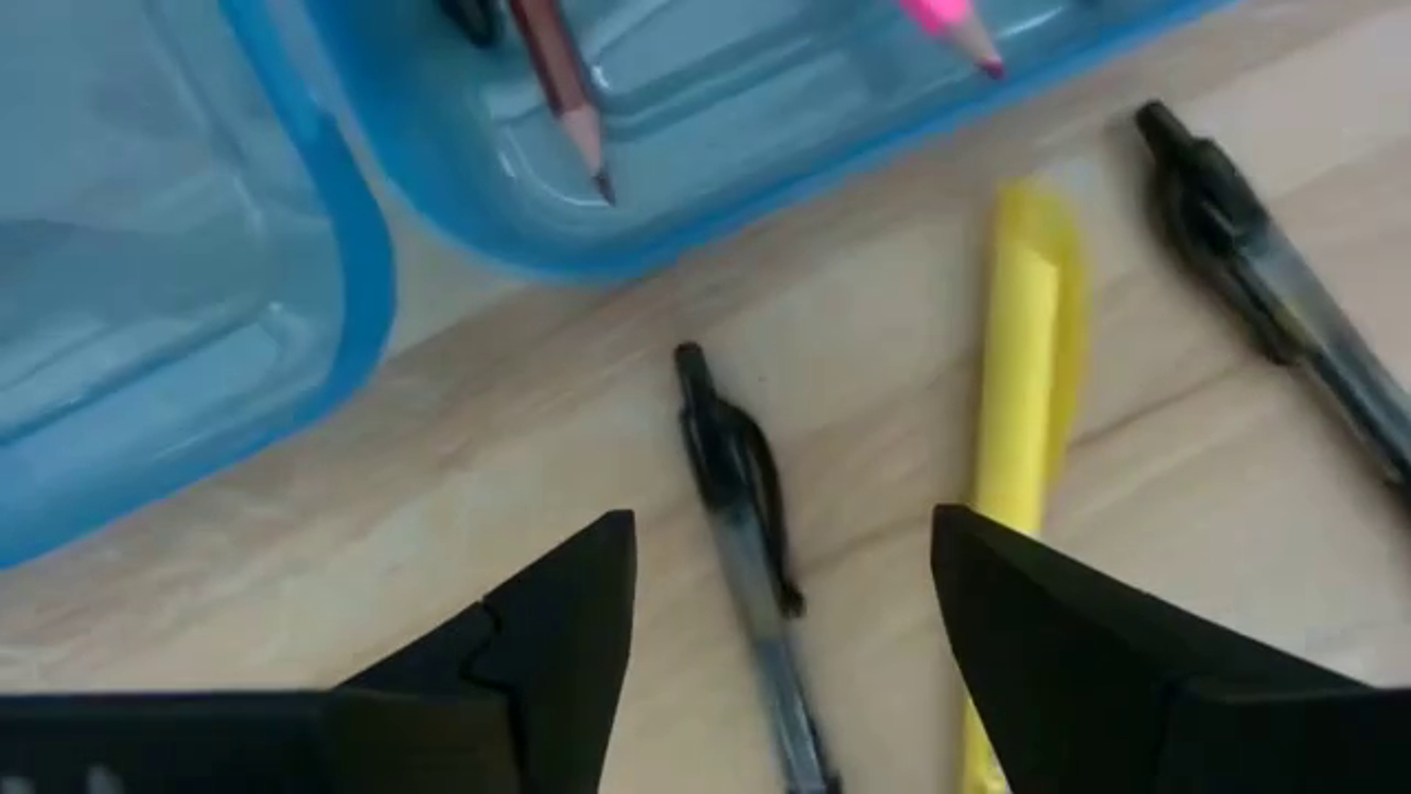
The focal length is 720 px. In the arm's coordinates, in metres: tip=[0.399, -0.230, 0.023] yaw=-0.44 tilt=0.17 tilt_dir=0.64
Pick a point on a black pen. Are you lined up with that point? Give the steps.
Black pen: at (1242, 256)
Where the gripper would land: (761, 494)
Offset right in the image ≈ 0.083 m
Offset up in the image ≈ 0.041 m
Image right, in the arm's axes = (cos(yaw), sin(yaw)) = (cos(-0.44), sin(-0.44)) = (0.905, -0.426)
Image up, in the arm's axes = (-sin(yaw), cos(yaw)) = (0.426, 0.905)
Move = offset right × image right + offset up × image up = 0.083 × (0.905, -0.426) + 0.041 × (0.426, 0.905) = (0.093, 0.002) m
New position = tip + move = (0.399, -0.230) + (0.093, 0.002) = (0.492, -0.228) m
Distance to move = √(0.093² + 0.002²) = 0.093 m
Lined up (within 0.02 m)? 0.093 ≥ 0.02, so no
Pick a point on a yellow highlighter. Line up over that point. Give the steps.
Yellow highlighter: at (1037, 323)
Where the gripper would land: (761, 494)
Offset right in the image ≈ 0.045 m
Offset up in the image ≈ 0.030 m
Image right, in the arm's axes = (cos(yaw), sin(yaw)) = (cos(-0.44), sin(-0.44)) = (0.905, -0.426)
Image up, in the arm's axes = (-sin(yaw), cos(yaw)) = (0.426, 0.905)
Move = offset right × image right + offset up × image up = 0.045 × (0.905, -0.426) + 0.030 × (0.426, 0.905) = (0.054, 0.008) m
New position = tip + move = (0.399, -0.230) + (0.054, 0.008) = (0.453, -0.222) m
Distance to move = √(0.054² + 0.008²) = 0.055 m
Lined up before the move (within 0.02 m)? 0.055 ≥ 0.02, so no
